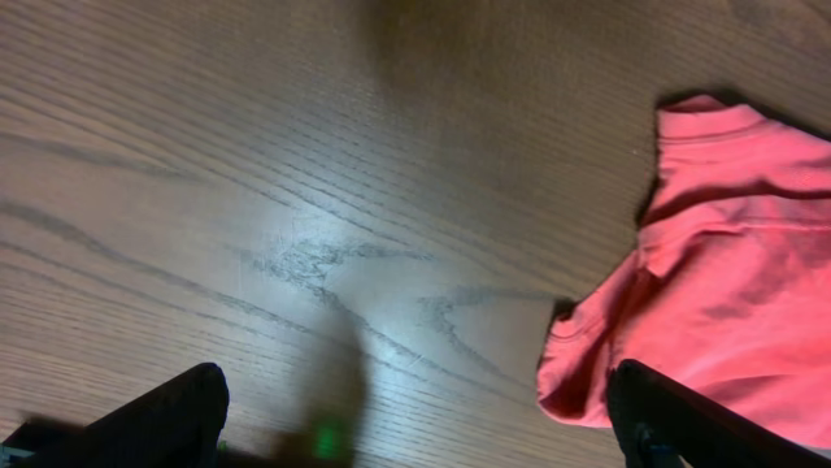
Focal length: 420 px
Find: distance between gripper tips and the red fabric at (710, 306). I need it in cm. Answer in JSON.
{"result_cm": 21.3}
